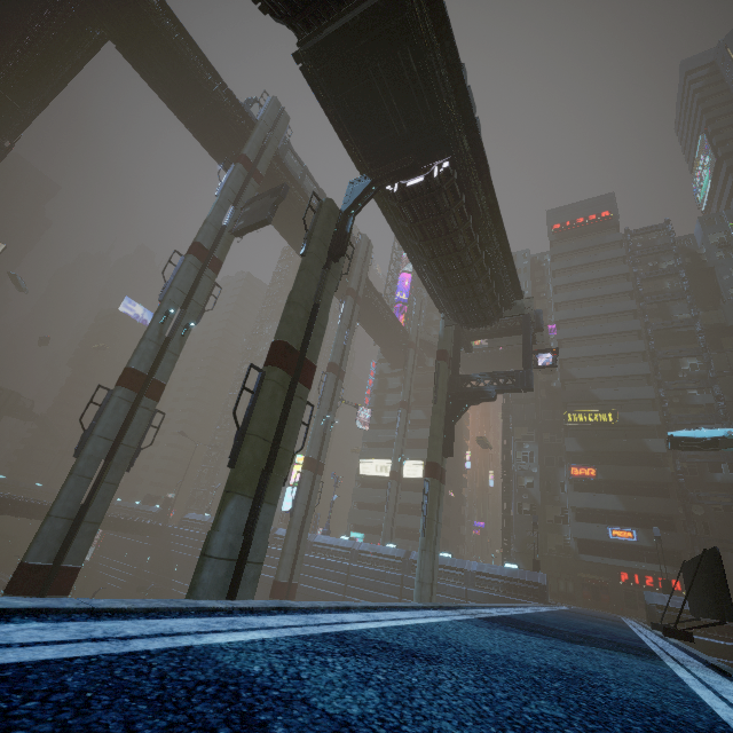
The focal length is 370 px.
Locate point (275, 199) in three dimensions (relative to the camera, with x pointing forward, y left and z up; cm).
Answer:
(2355, 585, 1071)

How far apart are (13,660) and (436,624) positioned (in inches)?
185

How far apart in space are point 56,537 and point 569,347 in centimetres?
5152

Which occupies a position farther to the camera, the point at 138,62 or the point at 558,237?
the point at 558,237

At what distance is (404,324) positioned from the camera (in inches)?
2421

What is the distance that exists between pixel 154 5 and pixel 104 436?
90.0 feet

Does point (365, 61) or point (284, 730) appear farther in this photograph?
point (365, 61)

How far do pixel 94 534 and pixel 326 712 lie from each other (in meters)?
20.5

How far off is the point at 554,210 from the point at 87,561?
9134 centimetres

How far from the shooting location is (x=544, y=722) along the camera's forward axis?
200 cm

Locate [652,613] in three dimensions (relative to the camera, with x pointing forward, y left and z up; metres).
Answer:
(25.64, -19.99, -17.27)

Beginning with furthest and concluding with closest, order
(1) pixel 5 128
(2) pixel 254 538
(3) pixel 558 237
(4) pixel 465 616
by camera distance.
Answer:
(3) pixel 558 237 → (1) pixel 5 128 → (2) pixel 254 538 → (4) pixel 465 616

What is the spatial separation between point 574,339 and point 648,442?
15.0m

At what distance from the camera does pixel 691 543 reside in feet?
111

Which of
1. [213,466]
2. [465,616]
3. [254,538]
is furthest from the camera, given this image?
[213,466]

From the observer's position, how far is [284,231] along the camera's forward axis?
126 feet

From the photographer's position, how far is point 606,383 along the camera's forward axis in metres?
43.2

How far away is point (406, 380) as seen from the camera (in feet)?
159

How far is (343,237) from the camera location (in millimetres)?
16391

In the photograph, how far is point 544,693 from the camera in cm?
256

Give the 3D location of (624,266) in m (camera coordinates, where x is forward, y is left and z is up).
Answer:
(48.62, -34.27, 13.30)

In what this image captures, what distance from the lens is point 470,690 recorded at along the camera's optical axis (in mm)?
2309

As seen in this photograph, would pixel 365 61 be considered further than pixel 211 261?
No
